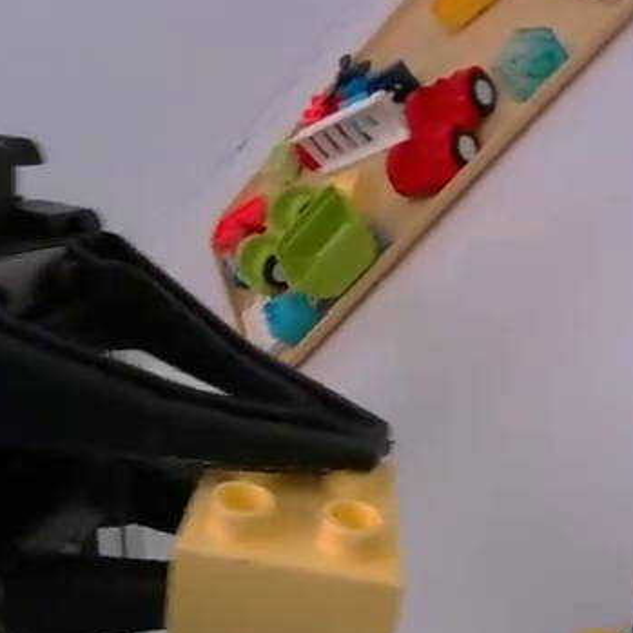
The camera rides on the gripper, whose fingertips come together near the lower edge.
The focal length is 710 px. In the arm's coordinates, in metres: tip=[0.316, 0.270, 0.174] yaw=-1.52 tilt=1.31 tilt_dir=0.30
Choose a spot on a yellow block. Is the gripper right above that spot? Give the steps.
Yellow block: at (285, 599)
Spot straight below the gripper: (325, 609)
Gap right in the picture: about -0.005 m
Gap up in the picture: about 0.002 m
Picture right, in the arm's axes = (cos(yaw), sin(yaw)) = (cos(-1.52), sin(-1.52)) = (0.051, -0.999)
Picture up, in the arm's axes = (-sin(yaw), cos(yaw)) = (0.999, 0.051)
Move = gap right * picture right + gap up * picture up = -0.005 * (0.051, -0.999) + 0.002 * (0.999, 0.051) = (0.002, 0.005) m
New position = tip + move = (0.316, 0.270) + (0.002, 0.005) = (0.318, 0.275) m
Distance to move = sqrt(0.002^2 + 0.005^2) = 0.005 m
Lined up (within 0.02 m)? 0.005 < 0.02, so yes
